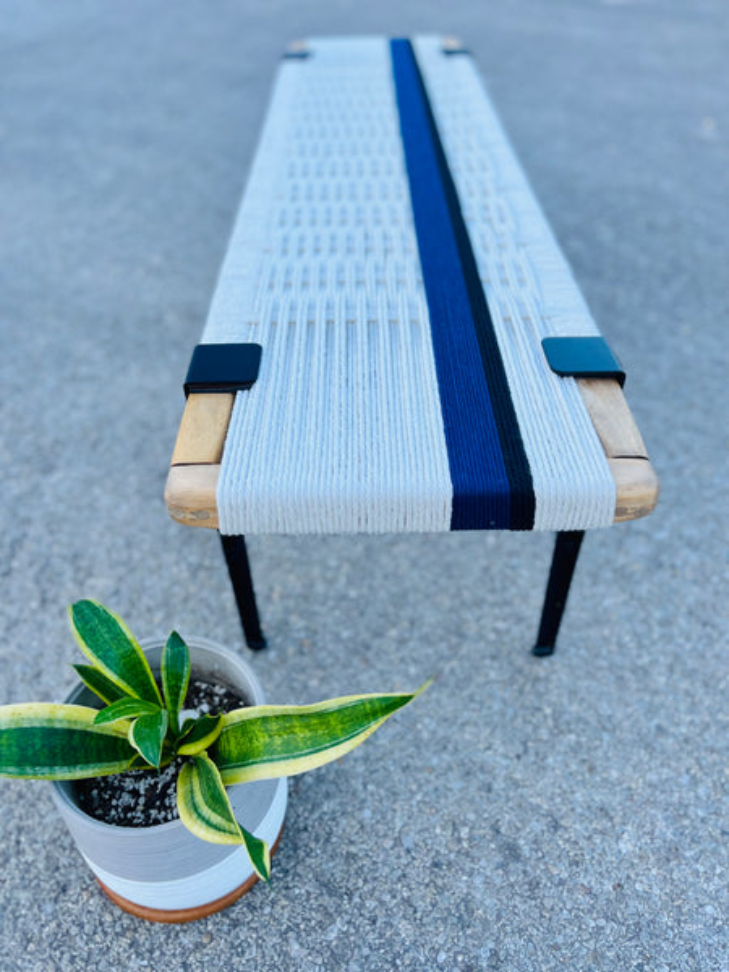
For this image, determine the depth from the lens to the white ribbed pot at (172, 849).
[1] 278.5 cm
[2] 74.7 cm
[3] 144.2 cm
[2]
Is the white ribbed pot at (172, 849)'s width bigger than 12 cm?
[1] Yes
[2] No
[1]
